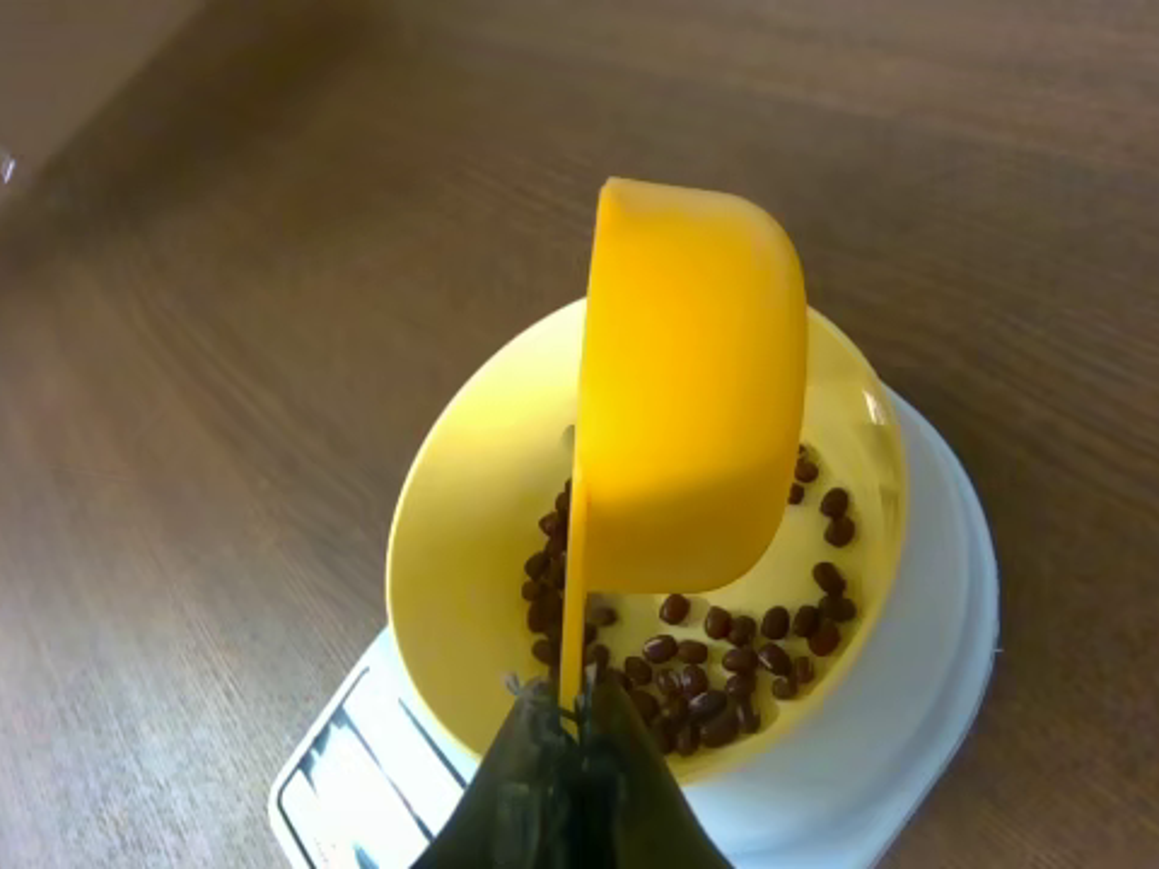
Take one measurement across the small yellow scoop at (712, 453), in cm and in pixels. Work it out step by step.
Physical size ≈ 2.8 cm
Endpoints: (574, 441), (793, 460)
Apparent size = √((793 - 574)² + (460 - 441)²) = 220 px
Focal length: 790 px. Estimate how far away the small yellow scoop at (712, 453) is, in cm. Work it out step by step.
Depth = focal length × physical size / apparent size = 790 × 2.8 / 220 = 10.1 cm
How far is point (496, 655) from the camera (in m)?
0.195
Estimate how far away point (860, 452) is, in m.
0.168
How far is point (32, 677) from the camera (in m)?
0.367
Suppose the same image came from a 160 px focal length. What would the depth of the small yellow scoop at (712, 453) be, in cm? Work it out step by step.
Depth = focal length × physical size / apparent size = 160 × 2.8 / 220 = 2.0 cm
